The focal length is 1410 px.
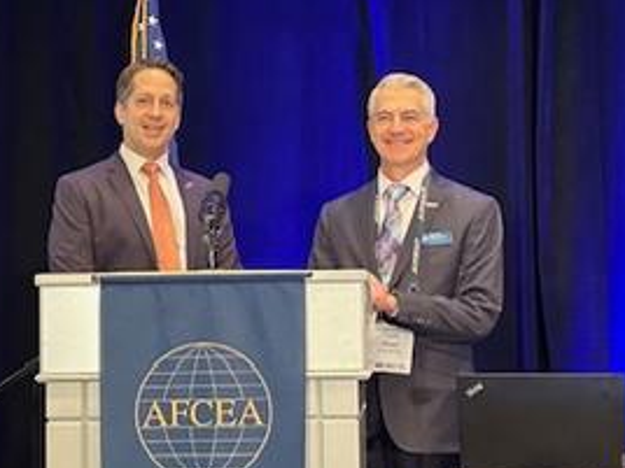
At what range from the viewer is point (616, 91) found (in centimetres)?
488

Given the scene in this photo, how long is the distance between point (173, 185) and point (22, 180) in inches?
56.0

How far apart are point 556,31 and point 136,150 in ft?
6.23

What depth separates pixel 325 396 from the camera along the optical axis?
259 centimetres

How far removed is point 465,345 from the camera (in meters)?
3.63

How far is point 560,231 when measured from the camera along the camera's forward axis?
188 inches

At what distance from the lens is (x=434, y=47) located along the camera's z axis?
16.2 ft

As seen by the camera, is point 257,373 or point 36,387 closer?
point 257,373

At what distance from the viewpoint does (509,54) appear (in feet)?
15.8

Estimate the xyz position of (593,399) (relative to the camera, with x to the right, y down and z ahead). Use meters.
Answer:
(0.59, 0.35, 2.98)

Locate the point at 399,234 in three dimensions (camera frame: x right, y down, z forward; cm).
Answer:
(23, 0, 367)

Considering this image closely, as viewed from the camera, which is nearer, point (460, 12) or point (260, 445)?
point (260, 445)

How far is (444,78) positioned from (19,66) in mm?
1480

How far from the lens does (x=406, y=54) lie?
194 inches

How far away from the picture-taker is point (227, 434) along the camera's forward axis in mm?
2544

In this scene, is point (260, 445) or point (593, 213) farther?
point (593, 213)

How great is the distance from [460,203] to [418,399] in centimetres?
52

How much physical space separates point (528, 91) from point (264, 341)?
2499 mm

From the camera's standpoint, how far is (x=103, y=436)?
2.55 metres

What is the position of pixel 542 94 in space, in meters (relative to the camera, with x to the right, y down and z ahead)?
(0.77, -0.47, 4.78)

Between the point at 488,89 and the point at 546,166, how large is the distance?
1.15ft
